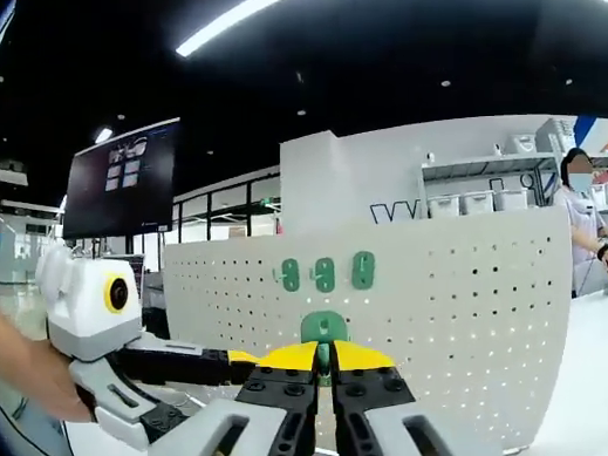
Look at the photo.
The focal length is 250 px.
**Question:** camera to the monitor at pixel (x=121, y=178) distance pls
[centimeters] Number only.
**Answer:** 63.4

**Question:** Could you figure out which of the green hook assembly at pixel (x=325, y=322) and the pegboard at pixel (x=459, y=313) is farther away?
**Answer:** pegboard

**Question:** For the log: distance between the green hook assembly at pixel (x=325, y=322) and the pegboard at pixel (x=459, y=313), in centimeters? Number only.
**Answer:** 19.7

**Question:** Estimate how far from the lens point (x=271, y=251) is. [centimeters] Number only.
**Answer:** 34.8

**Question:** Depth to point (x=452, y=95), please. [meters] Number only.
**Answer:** 2.094

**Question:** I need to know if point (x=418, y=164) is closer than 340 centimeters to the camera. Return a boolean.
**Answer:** true

